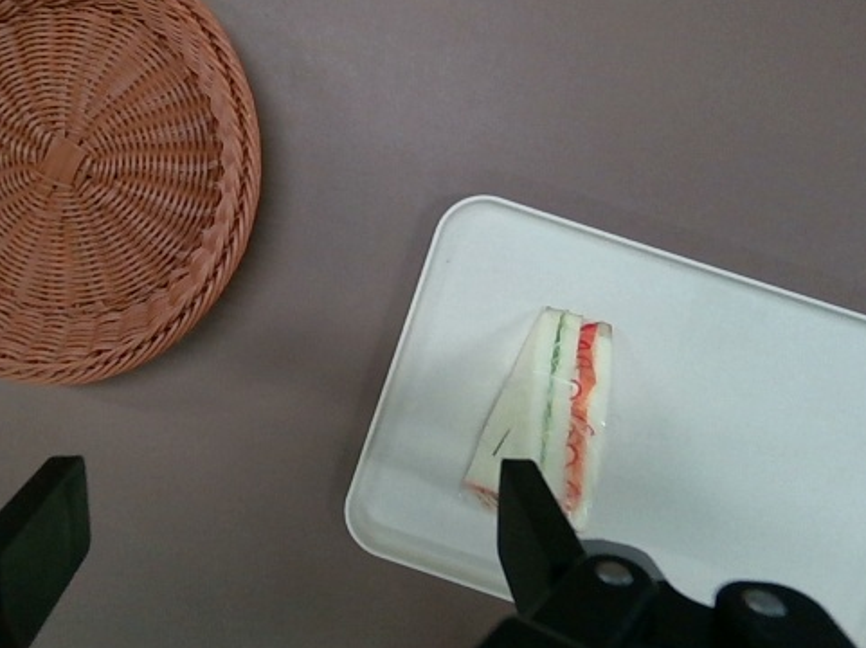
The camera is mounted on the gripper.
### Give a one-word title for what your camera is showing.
Sandwich

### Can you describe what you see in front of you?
A wedge-shaped sandwich lies on a white tray, with a round brown wicker basket nearby on a grey-brown surface and black gripper fingers at the edge.

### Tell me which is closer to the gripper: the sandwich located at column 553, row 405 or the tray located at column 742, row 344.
the sandwich

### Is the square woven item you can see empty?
It's round, not square.

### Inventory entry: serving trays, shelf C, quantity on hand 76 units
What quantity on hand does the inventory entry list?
76 units

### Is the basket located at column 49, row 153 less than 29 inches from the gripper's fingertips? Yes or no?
yes

